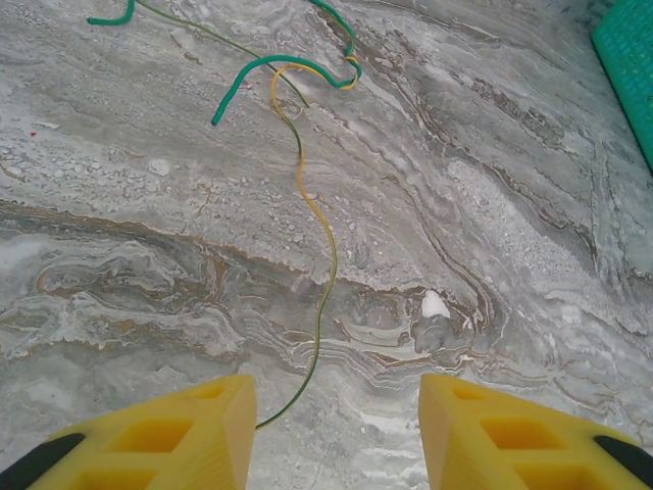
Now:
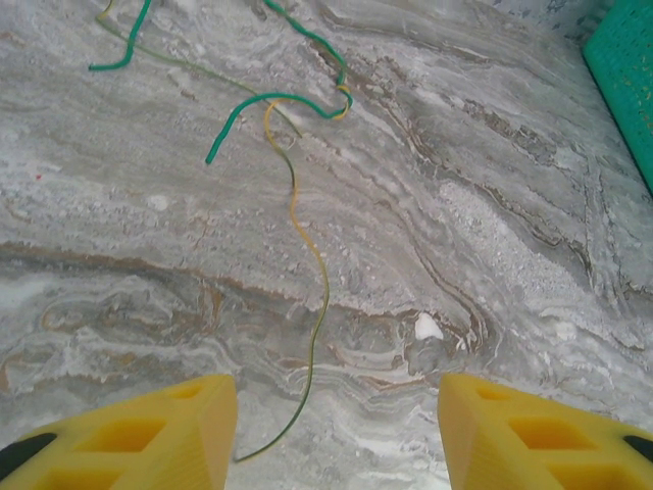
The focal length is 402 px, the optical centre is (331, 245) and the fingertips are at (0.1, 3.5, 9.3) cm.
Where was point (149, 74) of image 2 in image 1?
[151, 33]
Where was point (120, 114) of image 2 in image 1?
[121, 74]
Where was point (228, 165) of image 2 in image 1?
[232, 132]
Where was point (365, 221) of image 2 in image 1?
[373, 195]
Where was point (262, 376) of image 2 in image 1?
[266, 348]
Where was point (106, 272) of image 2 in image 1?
[105, 235]
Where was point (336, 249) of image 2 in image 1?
[343, 222]
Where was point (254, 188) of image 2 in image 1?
[259, 156]
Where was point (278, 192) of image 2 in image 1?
[284, 162]
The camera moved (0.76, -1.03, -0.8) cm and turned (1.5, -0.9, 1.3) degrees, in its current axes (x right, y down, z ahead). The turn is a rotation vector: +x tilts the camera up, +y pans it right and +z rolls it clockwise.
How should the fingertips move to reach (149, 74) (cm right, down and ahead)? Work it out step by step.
In image 1: (151, 33)
Lens distortion: small
Without the rotation = (151, 33) rotated by (-1.5, 0.9, -1.3) degrees = (156, 52)
Parallax in y = 52 − 74 = -22 px
Pixels from centre = 52 − 245 = -193 px
Depth = (focal length × move down − pixels from centre × move ahead) ÷ parallax = (402 × (-1.03) − (-193) × (-0.8)) ÷ (-22) = (-414.06 − 154.4) ÷ (-22) = -568.46 ÷ (-22) = 25.8 cm
Right of the camera ≈ -11.8 cm
Down from the camera ≈ -11.2 cm
From the fingertips = (right, down, depth) − fingertips = (-11.8, -11.2, 25.8) − (0.1, 3.5, 9.3) = (-11.9, -14.7, 16.5) cm
Between the fingers? no
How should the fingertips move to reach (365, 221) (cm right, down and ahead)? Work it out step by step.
In image 1: (373, 195)
Lens distortion: small
Without the rotation = (373, 195) rotated by (-1.5, 0.9, -1.3) degrees = (378, 205)
Parallax in y = 205 − 221 = -16 px
Pixels from centre = 205 − 245 = -40 px
Depth = (focal length × move down − pixels from centre × move ahead) ÷ parallax = (402 × (-1.03) − (-40) × (-0.8)) ÷ (-16) = (-414.06 − 32) ÷ (-16) = -446.06 ÷ (-16) = 27.9 cm
Right of the camera = (x − centre x) × depth ÷ focal length = (365 − 331) × 27.9 ÷ 402 = 2.4 cm
Down from the camera = (y − centre y) × depth ÷ focal length = (221 − 245) × 27.9 ÷ 402 = -1.7 cm
From the fingertips = (right, down, depth) − fingertips = (2.4, -1.7, 27.9) − (0.1, 3.5, 9.3) = (2.3, -5.2, 18.6) cm
Between the fingers? no
